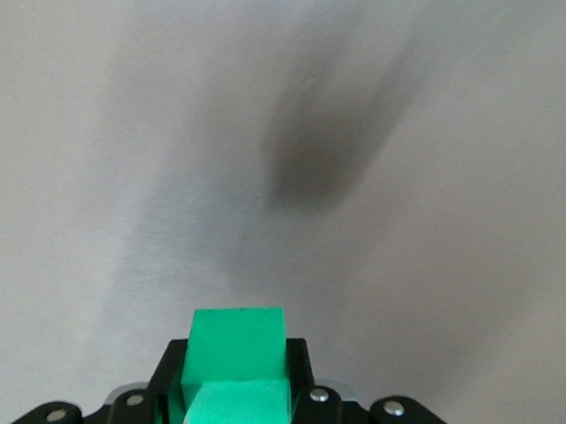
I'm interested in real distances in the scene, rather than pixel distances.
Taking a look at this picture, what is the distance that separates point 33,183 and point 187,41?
0.376 ft

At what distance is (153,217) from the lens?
23.2 cm

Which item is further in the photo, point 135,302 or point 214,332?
point 135,302

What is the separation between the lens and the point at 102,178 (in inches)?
8.67

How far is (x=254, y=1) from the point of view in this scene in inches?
7.16

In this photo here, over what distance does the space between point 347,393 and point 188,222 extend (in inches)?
5.72

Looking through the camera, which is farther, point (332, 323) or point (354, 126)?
point (332, 323)

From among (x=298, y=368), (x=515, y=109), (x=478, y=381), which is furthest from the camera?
(x=478, y=381)

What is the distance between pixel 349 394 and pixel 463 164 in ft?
0.500

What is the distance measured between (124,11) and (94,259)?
0.138 m

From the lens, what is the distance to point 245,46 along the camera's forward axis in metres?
0.190

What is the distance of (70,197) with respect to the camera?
0.740 ft

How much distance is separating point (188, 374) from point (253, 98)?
0.126 m

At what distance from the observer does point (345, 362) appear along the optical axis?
0.283 metres

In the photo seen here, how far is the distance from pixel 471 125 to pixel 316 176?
79 millimetres

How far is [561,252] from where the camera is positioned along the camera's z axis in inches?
9.51

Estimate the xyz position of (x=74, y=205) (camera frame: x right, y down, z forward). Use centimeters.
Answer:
(-11.5, -0.4, 22.8)

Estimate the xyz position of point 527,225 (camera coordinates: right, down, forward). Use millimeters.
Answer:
(132, 7, 234)

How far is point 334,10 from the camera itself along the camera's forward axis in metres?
0.184

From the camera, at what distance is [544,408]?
0.302m

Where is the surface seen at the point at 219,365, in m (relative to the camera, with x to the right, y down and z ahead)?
(-0.021, 0.052, 0.142)

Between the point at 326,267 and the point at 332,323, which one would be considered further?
the point at 332,323

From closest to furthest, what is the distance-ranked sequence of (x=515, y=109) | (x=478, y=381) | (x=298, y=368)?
(x=298, y=368) → (x=515, y=109) → (x=478, y=381)
